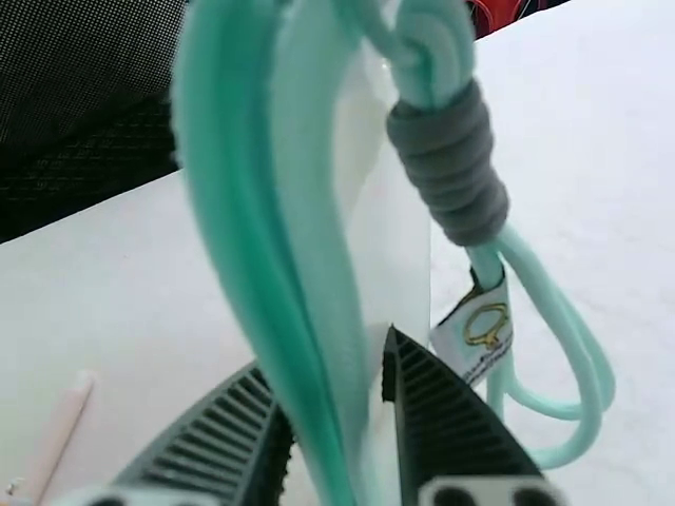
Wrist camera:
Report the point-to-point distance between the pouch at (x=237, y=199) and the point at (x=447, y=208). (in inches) 2.1 inches
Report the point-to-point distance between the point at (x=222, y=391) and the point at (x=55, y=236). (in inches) 13.2 inches
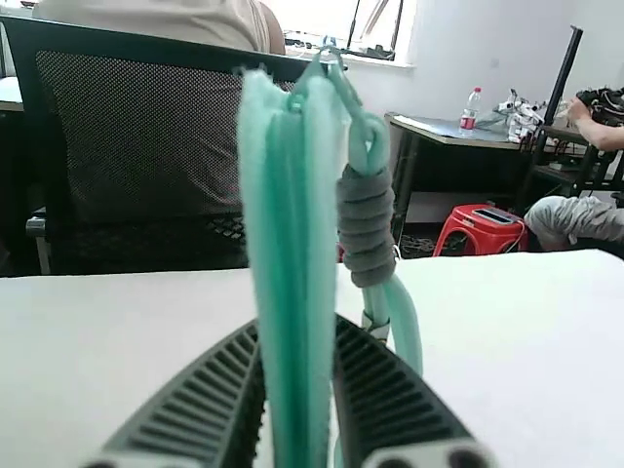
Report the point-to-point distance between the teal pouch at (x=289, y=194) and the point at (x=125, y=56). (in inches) 22.2 inches
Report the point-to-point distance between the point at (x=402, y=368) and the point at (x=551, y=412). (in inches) 12.2 inches
